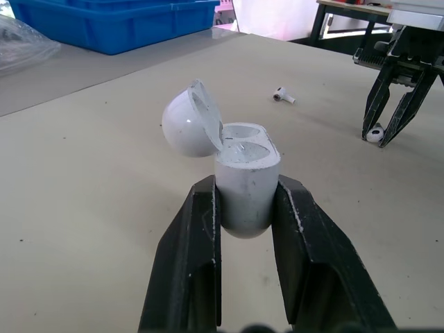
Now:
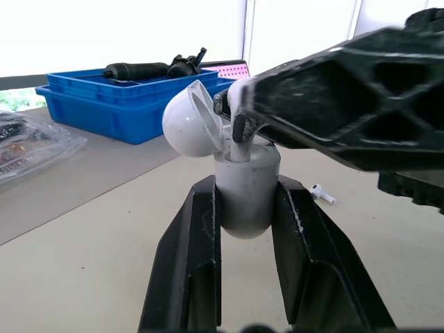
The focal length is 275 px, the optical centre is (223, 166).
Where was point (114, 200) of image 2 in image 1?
[92, 95]
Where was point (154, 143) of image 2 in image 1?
[131, 55]
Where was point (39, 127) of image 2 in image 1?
[8, 26]
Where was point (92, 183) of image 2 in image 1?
[69, 82]
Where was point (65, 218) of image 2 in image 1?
[45, 105]
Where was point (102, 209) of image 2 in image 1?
[80, 100]
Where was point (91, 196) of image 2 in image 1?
[69, 91]
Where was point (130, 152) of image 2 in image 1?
[106, 61]
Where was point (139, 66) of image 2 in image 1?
out of view
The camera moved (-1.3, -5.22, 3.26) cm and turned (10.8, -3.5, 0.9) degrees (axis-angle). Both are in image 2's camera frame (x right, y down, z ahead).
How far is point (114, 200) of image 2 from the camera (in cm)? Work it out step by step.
In image 1: (92, 95)
Lens distortion: small
Corrected for the turn = (92, 95) rotated by (-10.8, 3.5, -0.9) degrees = (115, 151)
Parallax in y = 151 - 200 = -49 px
Pixels from centre = 151 - 166 = -15 px
Depth = (focal length * move down - pixels from centre * move ahead) / parallax = (275 * (-5.22) - (-15) * 3.26) / (-49) = (-1435.5 - (-48.9)) / (-49) = -1386.6 / (-49) = 28.3 cm
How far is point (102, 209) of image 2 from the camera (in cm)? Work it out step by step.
In image 1: (80, 100)
Lens distortion: small
Corrected for the turn = (80, 100) rotated by (-10.8, 3.5, -0.9) degrees = (103, 156)
Parallax in y = 156 - 209 = -53 px
Pixels from centre = 156 - 166 = -10 px
Depth = (focal length * move down - pixels from centre * move ahead) / parallax = (275 * (-5.22) - (-10) * 3.26) / (-53) = (-1435.5 - (-32.6)) / (-53) = -1402.9 / (-53) = 26.5 cm
